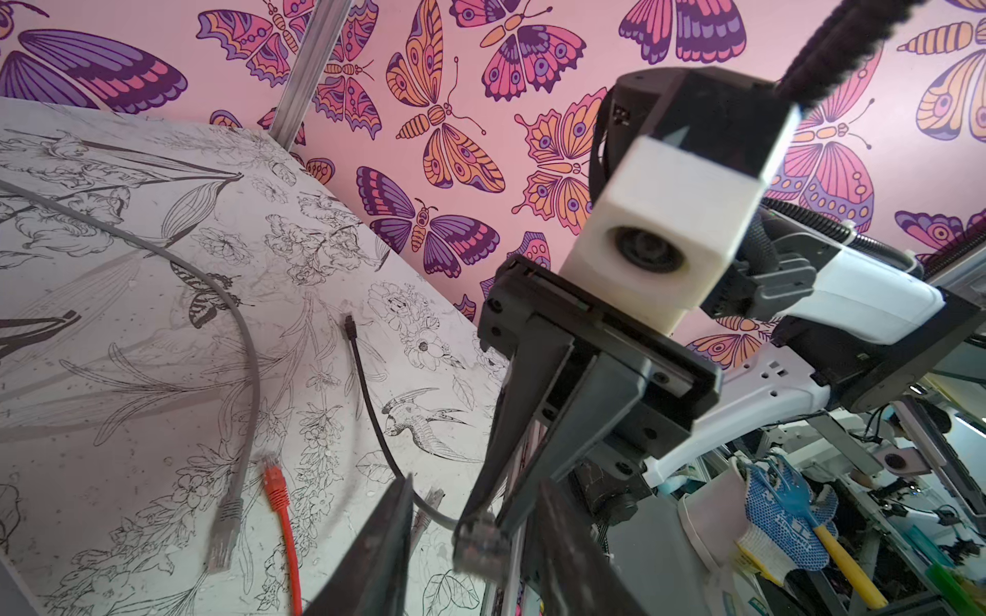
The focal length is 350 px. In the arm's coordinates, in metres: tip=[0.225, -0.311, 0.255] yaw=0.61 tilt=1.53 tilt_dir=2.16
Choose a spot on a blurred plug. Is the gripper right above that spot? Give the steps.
Blurred plug: pixel (481, 537)
Going straight down, the gripper lands: below the image
Error right in the image: about 0.018 m
Error up in the image: about 0.005 m
Image right, in the arm's axes = (cos(yaw), sin(yaw)) = (cos(0.61), sin(0.61)) = (0.820, 0.573)
Image up, in the arm's axes = (-sin(yaw), cos(yaw)) = (-0.573, 0.820)
Move = error right * image right + error up * image up = 0.018 * (0.820, 0.573) + 0.005 * (-0.573, 0.820) = (0.012, 0.014) m
New position = tip + move = (0.225, -0.311) + (0.012, 0.014) = (0.237, -0.297) m
Length of the move = sqrt(0.012^2 + 0.014^2) = 0.018 m
Lined up (within 0.02 m)? 0.018 < 0.02, so yes
